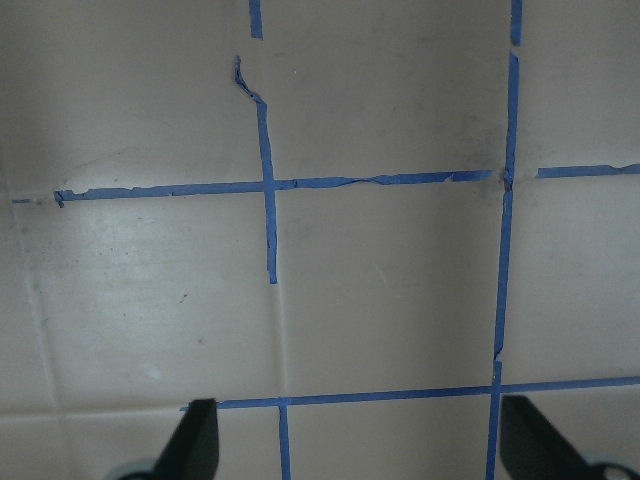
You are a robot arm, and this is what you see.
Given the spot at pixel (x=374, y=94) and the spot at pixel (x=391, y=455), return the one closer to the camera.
the spot at pixel (x=374, y=94)

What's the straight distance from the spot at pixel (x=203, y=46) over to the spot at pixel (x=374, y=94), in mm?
163 mm

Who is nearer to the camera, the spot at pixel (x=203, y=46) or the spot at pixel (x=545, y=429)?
the spot at pixel (x=545, y=429)

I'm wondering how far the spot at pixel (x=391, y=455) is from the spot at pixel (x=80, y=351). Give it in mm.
363 mm

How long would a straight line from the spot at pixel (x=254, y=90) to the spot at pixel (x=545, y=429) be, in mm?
383 mm

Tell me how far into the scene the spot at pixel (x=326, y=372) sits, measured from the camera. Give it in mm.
504 mm

